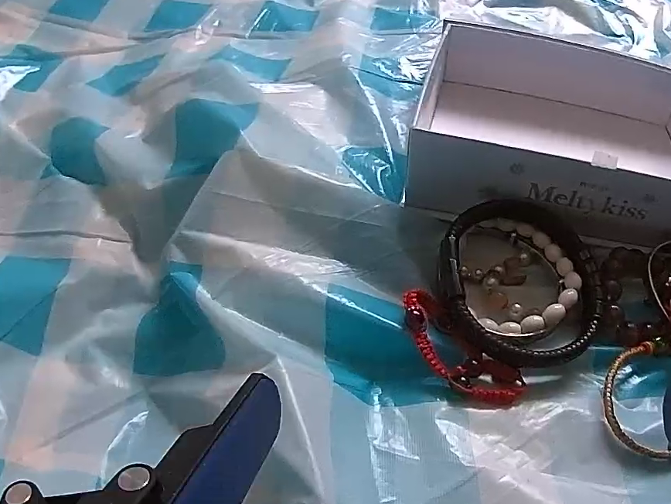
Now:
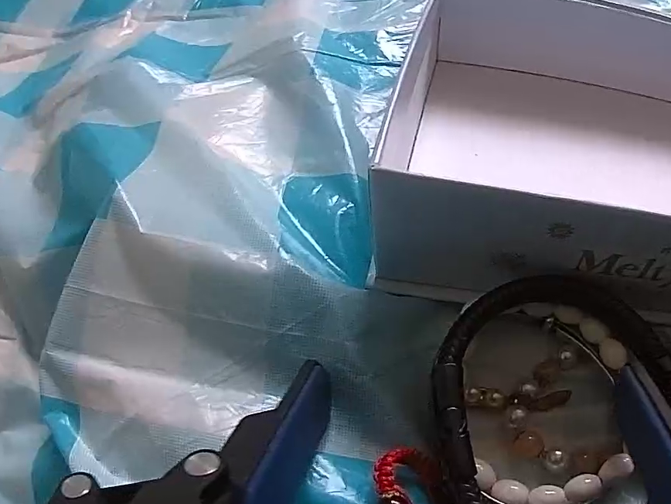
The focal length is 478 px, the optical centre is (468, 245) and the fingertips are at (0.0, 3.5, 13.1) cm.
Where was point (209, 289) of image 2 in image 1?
[305, 193]
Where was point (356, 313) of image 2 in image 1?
[396, 214]
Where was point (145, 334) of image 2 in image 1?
[257, 220]
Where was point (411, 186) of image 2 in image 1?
[434, 139]
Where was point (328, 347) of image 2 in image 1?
[379, 229]
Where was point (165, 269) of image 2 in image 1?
[276, 180]
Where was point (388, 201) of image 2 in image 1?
[418, 149]
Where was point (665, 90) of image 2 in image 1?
[613, 106]
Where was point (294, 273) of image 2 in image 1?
[359, 190]
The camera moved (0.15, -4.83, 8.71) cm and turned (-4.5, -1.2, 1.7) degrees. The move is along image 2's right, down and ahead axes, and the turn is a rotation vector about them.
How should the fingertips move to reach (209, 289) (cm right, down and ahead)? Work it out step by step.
Match in image 1: (305, 193)
Lens distortion: large, but it mostly cancels out here
Corrected for the turn = (305, 193) rotated by (4.5, 1.2, -1.7) degrees = (312, 160)
Parallax in y = 160 - 289 = -129 px
Pixels from centre = 160 - 245 = -85 px
Depth = (focal length * move down - pixels from centre * move ahead) / parallax = (478 * (-4.83) - (-85) * 8.71) / (-129) = (-2308.74 - (-740.35)) / (-129) = -1568.39 / (-129) = 12.2 cm
Right of the camera ≈ -7.4 cm
Down from the camera ≈ 1.3 cm
From the fingertips = (right, down, depth) - fingertips = (-7.4, 1.3, 12.2) - (0.0, 3.5, 13.1) = (-7.4, -2.2, -0.9) cm
If I closed now, would that point be between the fingertips? no
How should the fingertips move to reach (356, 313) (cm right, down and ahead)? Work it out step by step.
Match in image 1: (396, 214)
Lens distortion: small
Corrected for the turn = (396, 214) rotated by (4.5, 1.2, -1.7) degrees = (404, 178)
Parallax in y = 178 - 313 = -135 px
Pixels from centre = 178 - 245 = -67 px
Depth = (focal length * move down - pixels from centre * move ahead) / parallax = (478 * (-4.83) - (-67) * 8.71) / (-135) = (-2308.74 - (-583.57)) / (-135) = -1725.17 / (-135) = 12.8 cm
Right of the camera = (x - centre x) * depth / focal length = (356 - 468) * 12.8 / 478 = -3.0 cm
Down from the camera = (y - centre y) * depth / focal length = (313 - 245) * 12.8 / 478 = 1.8 cm
From the fingertips = (right, down, depth) - fingertips = (-3.0, 1.8, 12.8) - (0.0, 3.5, 13.1) = (-3.0, -1.7, -0.3) cm
If I closed now, would that point be between the fingertips? maybe
